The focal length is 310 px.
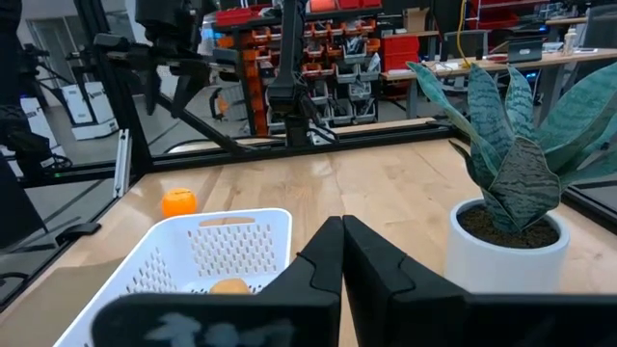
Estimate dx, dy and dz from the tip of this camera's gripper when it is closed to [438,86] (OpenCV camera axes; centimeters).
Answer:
(9.3, -9.0, 14.2)

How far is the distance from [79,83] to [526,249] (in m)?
4.537

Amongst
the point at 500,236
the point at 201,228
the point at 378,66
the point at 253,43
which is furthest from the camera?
the point at 253,43

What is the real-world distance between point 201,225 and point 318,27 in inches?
81.83

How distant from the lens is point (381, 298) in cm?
6.2

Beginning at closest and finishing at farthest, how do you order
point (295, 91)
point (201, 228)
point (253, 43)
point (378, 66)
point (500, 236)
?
1. point (500, 236)
2. point (201, 228)
3. point (295, 91)
4. point (378, 66)
5. point (253, 43)

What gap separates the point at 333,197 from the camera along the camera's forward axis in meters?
0.506

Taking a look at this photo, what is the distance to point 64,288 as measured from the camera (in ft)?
1.158

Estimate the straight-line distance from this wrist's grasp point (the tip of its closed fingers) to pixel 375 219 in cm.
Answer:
33.7

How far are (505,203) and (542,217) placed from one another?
0.209ft

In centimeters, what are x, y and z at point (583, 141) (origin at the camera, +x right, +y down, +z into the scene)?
(18.6, -2.3, 20.9)

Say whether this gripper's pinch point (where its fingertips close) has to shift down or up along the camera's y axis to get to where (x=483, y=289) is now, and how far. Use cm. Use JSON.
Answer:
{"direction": "down", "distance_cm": 8.5}

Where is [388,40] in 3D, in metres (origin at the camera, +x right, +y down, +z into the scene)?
(0.579, -0.981, 2.268)

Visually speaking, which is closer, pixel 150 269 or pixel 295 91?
pixel 150 269

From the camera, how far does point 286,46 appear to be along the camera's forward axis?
64.1cm

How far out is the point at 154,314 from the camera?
0.035 m

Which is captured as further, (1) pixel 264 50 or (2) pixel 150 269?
(1) pixel 264 50

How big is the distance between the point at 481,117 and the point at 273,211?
0.228 metres

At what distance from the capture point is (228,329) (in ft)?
0.116

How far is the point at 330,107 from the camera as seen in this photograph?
90.55 inches

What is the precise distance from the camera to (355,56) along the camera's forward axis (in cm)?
210.4

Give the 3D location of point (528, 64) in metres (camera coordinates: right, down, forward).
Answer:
(1.561, -0.790, 2.196)

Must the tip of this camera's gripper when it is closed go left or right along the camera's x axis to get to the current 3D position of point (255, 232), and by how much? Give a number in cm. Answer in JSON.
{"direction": "left", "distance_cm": 6.8}

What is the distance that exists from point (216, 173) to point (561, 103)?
561 millimetres

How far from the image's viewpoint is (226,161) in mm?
685

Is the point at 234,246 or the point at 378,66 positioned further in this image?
the point at 378,66

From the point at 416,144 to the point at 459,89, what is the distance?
321.6cm
